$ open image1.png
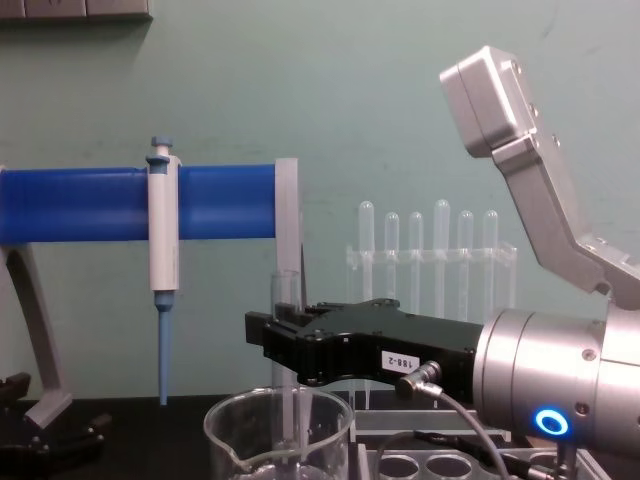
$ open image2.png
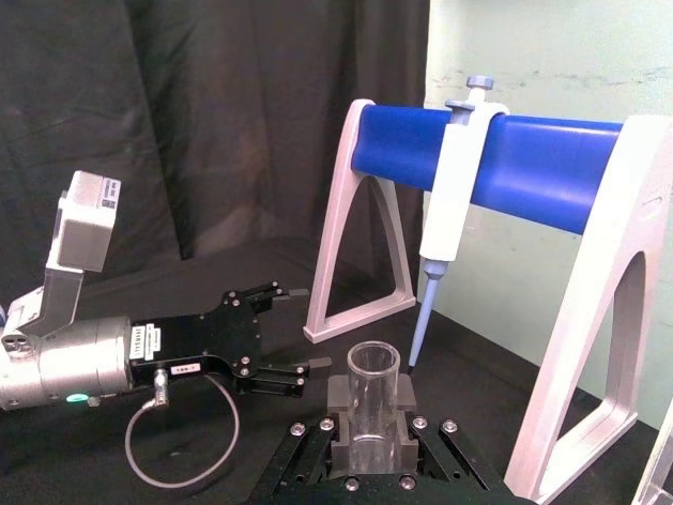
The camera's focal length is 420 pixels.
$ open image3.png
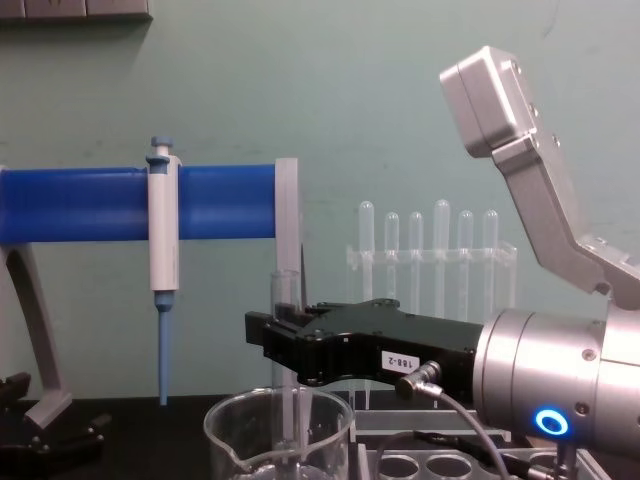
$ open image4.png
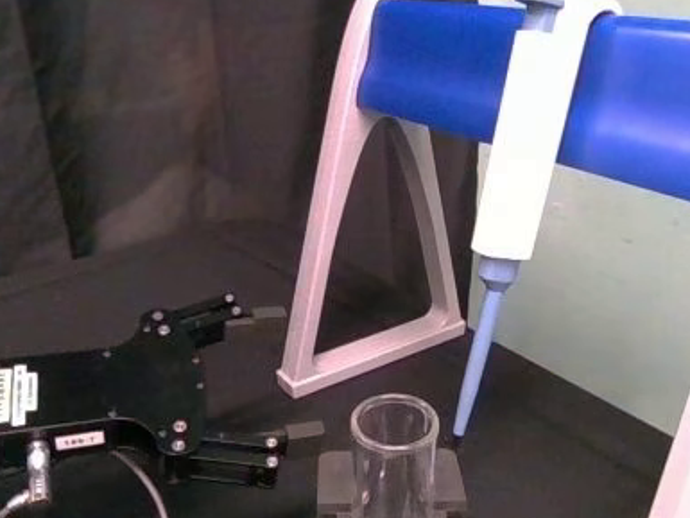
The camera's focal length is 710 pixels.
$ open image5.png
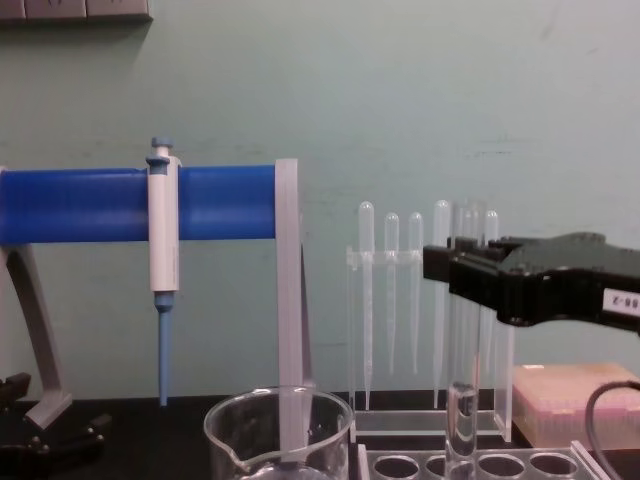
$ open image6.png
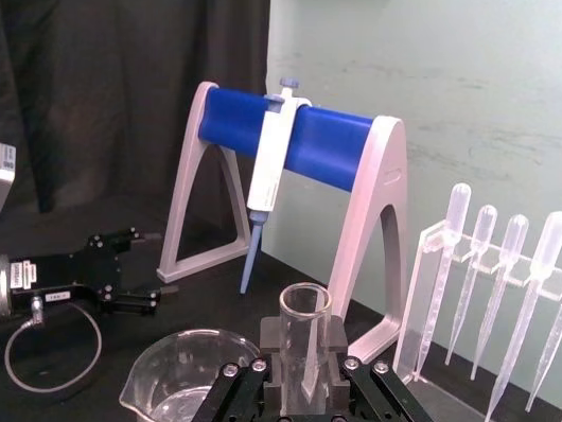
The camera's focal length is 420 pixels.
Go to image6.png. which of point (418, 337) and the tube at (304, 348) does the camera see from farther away Point (418, 337) is farther.
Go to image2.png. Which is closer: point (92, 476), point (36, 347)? point (36, 347)
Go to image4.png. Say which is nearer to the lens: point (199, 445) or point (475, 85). point (199, 445)
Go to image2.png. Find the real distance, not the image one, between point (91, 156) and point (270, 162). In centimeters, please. I'd say 29.3 cm.
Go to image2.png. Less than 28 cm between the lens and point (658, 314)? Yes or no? No
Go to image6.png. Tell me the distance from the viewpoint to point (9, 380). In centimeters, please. Roughly 41.7 cm from the viewpoint.
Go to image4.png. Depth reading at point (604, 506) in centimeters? I'd say 41.7 cm.
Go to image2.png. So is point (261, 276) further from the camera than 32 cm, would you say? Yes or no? Yes
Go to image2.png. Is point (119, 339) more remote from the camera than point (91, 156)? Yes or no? No
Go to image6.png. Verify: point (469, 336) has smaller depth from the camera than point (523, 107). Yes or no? No
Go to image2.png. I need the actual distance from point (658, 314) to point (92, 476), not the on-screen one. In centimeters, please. That's roughly 73.4 cm.
